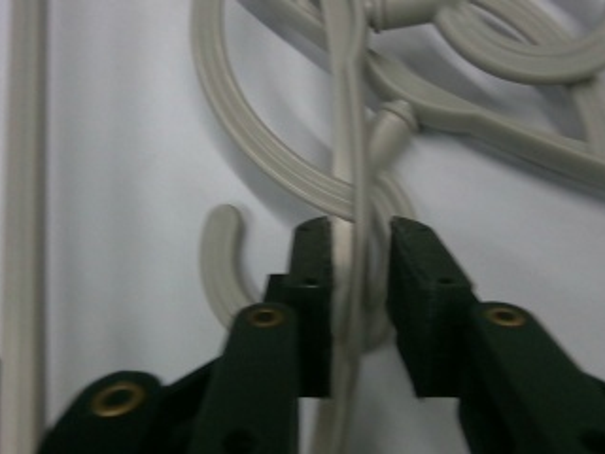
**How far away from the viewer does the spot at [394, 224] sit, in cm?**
9.4 centimetres

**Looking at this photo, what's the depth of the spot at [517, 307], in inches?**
2.7 inches

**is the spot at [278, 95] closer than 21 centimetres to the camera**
yes

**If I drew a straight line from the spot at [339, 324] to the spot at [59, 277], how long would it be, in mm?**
90 millimetres

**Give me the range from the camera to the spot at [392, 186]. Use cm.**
10.1 centimetres

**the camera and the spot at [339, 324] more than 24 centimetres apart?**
no

